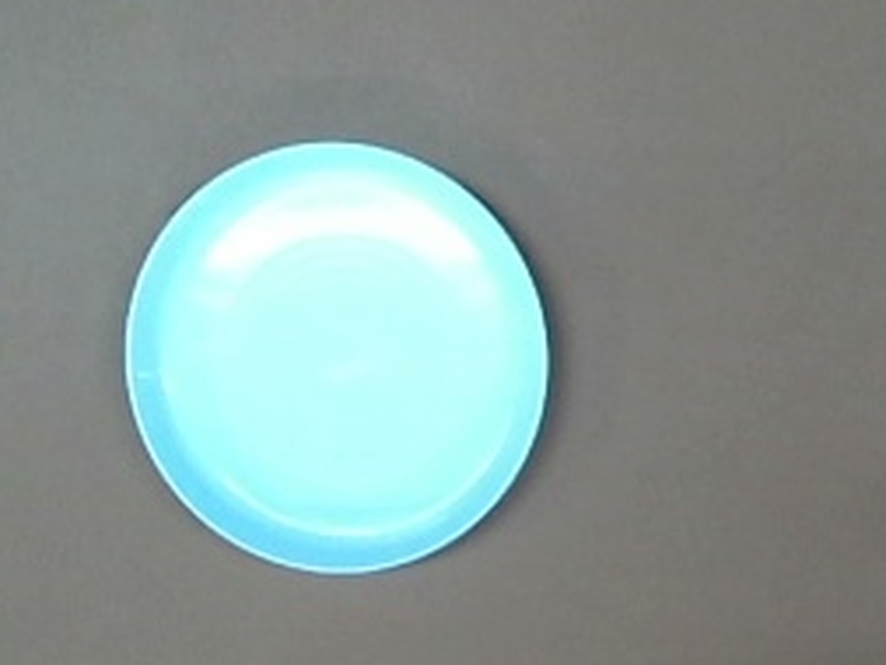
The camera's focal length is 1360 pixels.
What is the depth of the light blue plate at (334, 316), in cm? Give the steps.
True size: about 18.4 cm
Opposite edges: (337, 145), (337, 572)
Size in pixels = 572 - 145 = 427 px
Distance from the camera = focal length * true size / size in pixels = 1360 * 18.4 / 427 = 58.6 cm
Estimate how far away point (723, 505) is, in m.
0.603
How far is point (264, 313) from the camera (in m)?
0.595
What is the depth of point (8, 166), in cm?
59.8
